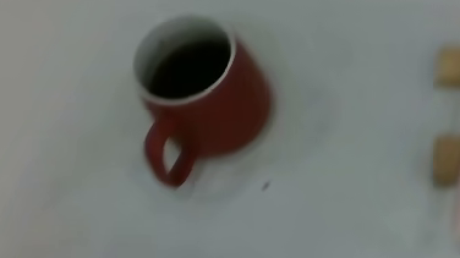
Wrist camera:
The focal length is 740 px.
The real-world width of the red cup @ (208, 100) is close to 8.6 cm.
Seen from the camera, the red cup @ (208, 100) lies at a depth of 50.9 cm.
